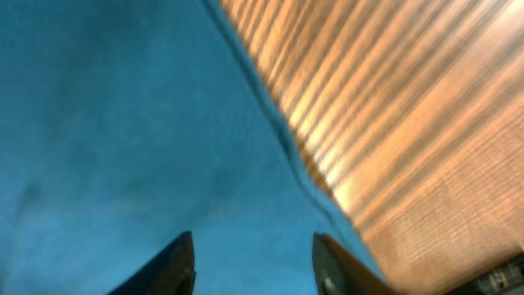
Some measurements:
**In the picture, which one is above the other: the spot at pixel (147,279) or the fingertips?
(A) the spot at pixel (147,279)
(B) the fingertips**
B

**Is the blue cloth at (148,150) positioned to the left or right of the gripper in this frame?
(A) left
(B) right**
A

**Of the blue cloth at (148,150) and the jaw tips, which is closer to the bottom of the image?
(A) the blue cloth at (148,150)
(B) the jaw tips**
B

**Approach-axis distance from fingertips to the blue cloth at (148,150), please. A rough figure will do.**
3 in

